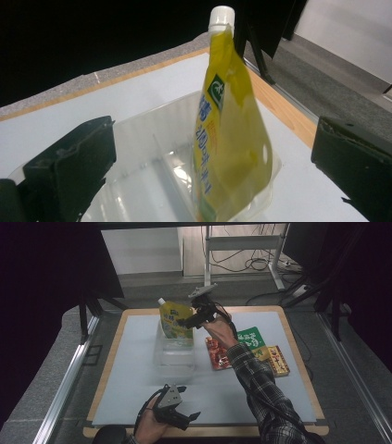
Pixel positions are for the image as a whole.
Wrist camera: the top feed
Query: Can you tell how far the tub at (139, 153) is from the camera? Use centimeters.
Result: roughly 26.4 cm
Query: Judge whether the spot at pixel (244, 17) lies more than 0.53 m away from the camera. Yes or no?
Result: yes
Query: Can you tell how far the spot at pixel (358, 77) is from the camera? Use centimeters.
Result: roughly 133.3 cm
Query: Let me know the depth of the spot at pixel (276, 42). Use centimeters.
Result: roughly 119.5 cm
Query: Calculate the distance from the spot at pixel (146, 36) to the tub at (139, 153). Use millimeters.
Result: roughly 1088 mm
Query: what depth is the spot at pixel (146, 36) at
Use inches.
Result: roughly 47.4 in
